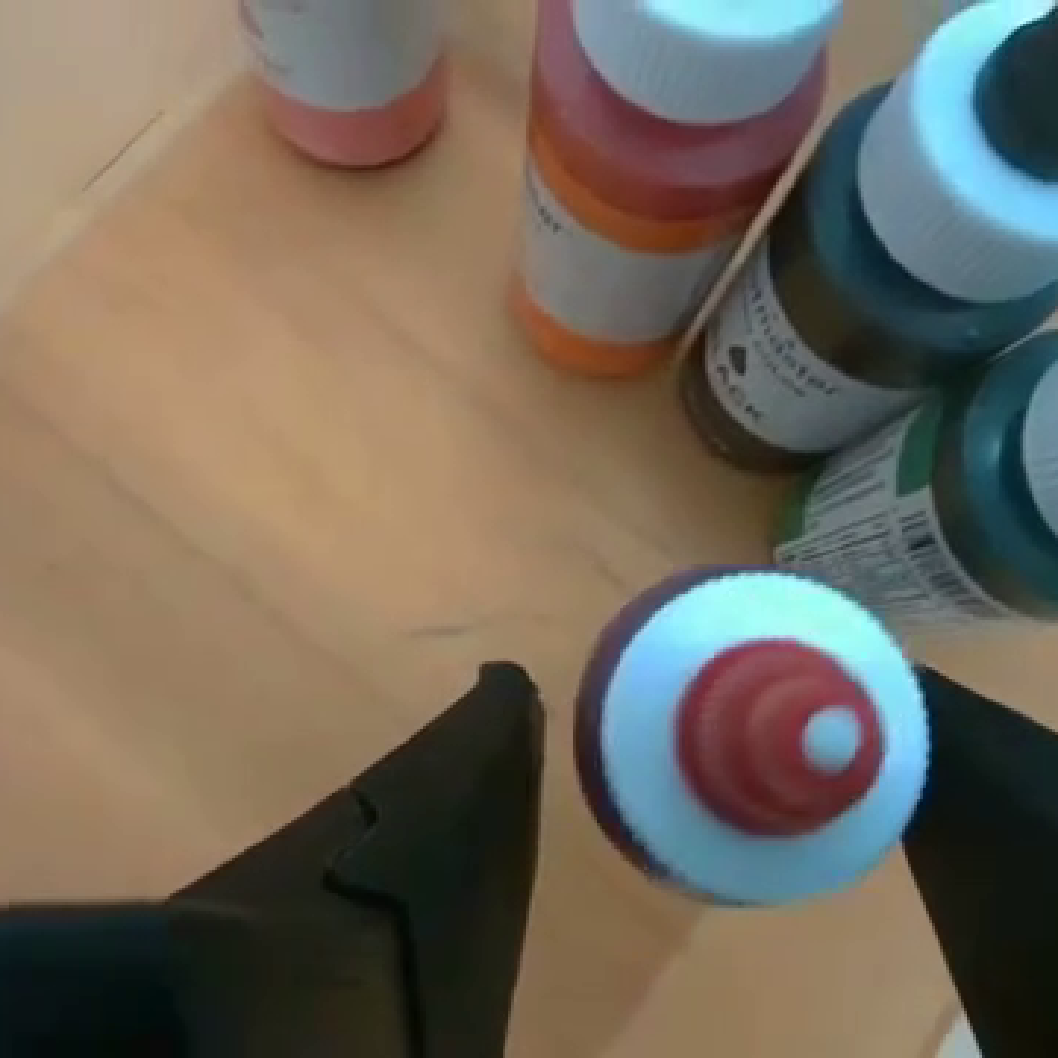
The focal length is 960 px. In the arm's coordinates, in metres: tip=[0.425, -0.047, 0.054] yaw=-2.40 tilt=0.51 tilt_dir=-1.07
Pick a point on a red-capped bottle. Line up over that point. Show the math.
Red-capped bottle: at (745, 733)
Going straight down, the gripper lands at: (715, 696)
Error right in the picture ≈ -0.006 m, after correcting for the viewing angle (in raw pixels, the point is right of the landing spot)
Error up in the picture ≈ -0.001 m
Picture right, in the arm's axes = (cos(yaw), sin(yaw)) = (cos(-2.40), sin(-2.40)) = (-0.737, -0.675)
Picture up, in the arm's axes = (-sin(yaw), cos(yaw)) = (0.675, -0.737)
Move = error right * picture right + error up * picture up = -0.006 * (-0.737, -0.675) + (-0.001) * (0.675, -0.737) = (0.004, 0.005) m
Goal = tip + move = (0.425, -0.047) + (0.004, 0.005) = (0.429, -0.042) m
Distance to move = sqrt(0.004^2 + 0.005^2) = 0.006 m
Lined up already (within 0.02 m)? 0.006 < 0.02, so yes
